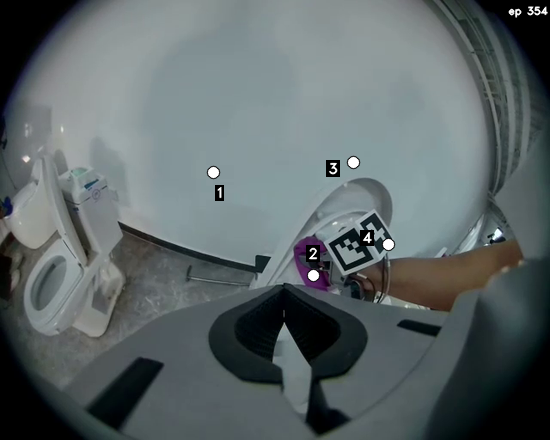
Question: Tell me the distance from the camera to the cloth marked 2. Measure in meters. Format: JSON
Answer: {"answer_m": 0.284}

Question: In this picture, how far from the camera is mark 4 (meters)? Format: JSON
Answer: {"answer_m": 0.164}

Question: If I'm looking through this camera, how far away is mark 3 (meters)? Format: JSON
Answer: {"answer_m": 0.582}

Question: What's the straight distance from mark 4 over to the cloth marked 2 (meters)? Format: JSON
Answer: {"answer_m": 0.174}

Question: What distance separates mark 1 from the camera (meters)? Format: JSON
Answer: {"answer_m": 0.579}

